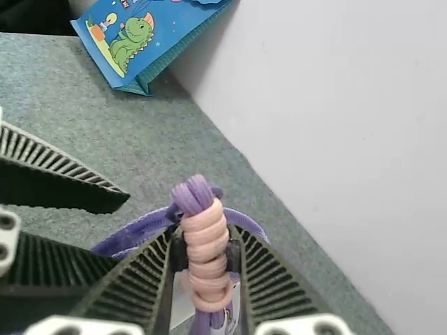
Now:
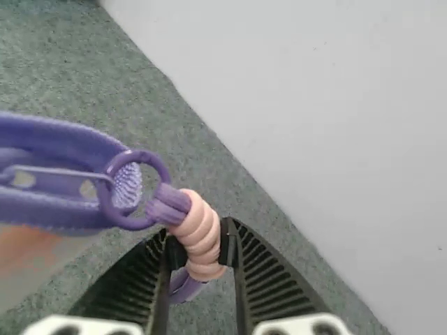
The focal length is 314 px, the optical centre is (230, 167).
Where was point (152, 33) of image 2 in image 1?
[233, 123]
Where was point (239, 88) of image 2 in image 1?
[301, 166]
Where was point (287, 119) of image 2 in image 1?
[343, 192]
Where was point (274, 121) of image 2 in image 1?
[332, 193]
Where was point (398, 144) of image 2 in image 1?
out of view
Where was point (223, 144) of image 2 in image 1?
[288, 210]
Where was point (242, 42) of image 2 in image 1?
[304, 131]
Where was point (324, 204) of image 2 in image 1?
[380, 267]
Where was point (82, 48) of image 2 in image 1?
[183, 137]
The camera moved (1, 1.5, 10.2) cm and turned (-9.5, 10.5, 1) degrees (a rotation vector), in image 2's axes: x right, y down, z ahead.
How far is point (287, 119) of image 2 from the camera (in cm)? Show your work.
Same point in image 1: (343, 192)
Lens distortion: small
Without the rotation = (343, 192) rotated by (9.5, -10.5, -1) degrees = (281, 138)
Disparity in y = 138 - 119 = 19 px
Pixels from centre = 138 - 167 = -29 px
Depth = (focal length * move down - pixels from centre * move ahead) / disparity = (314 * 1.5 - (-29) * 10.2) / 19 = (471 - (-295.8)) / 19 = 766.8 / 19 = 40.4 cm
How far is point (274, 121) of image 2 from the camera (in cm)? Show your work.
Same point in image 1: (332, 193)
Lens distortion: small
Without the rotation = (332, 193) rotated by (9.5, -10.5, -1) degrees = (271, 139)
Disparity in y = 139 - 121 = 18 px
Pixels from centre = 139 - 167 = -28 px
Depth = (focal length * move down - pixels from centre * move ahead) / disparity = (314 * 1.5 - (-28) * 10.2) / 18 = (471 - (-285.6)) / 18 = 756.6 / 18 = 42.0 cm
